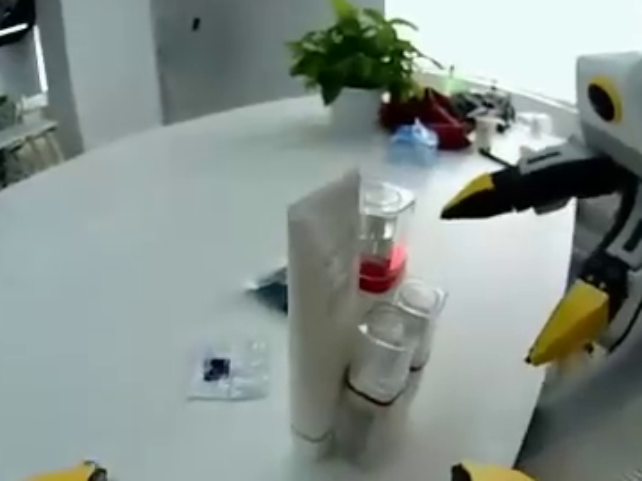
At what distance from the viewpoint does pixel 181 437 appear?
0.769 feet

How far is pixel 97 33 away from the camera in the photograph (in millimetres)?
1998

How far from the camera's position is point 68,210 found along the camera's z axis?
58.6 centimetres

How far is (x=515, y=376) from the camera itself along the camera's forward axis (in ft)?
0.978

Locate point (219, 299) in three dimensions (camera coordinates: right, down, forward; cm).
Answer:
(-10.4, 5.9, 37.5)

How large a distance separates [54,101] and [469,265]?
2.937 metres

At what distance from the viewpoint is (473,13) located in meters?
1.821

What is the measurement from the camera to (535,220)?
59.9 centimetres

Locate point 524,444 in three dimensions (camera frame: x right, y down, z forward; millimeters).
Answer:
(171, 151, 240)

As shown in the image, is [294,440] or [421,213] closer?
[294,440]

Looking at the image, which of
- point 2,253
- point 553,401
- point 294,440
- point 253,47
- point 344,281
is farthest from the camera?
point 253,47

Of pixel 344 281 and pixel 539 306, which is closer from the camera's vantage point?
pixel 344 281

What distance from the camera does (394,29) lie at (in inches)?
34.07

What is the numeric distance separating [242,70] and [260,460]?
298.7cm

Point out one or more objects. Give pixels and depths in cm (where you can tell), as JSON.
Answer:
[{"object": "tall white tube", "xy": [324, 299], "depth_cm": 15.4}, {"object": "potted plant", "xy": [362, 49], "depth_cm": 89.0}, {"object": "red band", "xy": [380, 274]}, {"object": "clear cap", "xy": [380, 371]}, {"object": "small white sachet", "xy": [231, 371], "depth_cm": 29.3}, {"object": "white table", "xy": [52, 279], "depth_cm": 39.7}]

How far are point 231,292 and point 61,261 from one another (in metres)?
0.268

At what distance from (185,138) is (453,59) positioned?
1.788m

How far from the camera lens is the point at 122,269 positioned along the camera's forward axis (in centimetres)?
41.9
